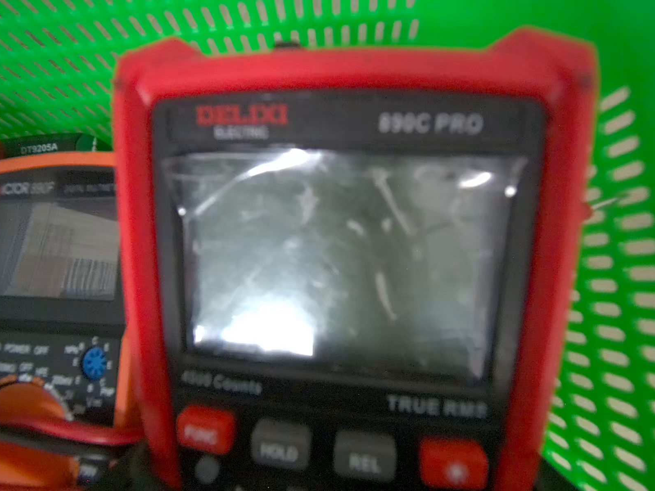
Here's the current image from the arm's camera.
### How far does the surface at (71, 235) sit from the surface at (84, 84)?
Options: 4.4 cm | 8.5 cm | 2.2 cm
8.5 cm

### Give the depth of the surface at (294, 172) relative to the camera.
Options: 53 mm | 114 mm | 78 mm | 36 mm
53 mm

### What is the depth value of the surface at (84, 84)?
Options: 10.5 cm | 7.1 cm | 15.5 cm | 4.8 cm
15.5 cm

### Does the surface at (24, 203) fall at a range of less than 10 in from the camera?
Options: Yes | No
Yes

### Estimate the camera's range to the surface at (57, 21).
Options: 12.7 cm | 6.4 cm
12.7 cm

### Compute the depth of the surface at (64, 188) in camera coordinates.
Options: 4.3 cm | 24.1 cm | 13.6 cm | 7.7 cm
13.6 cm

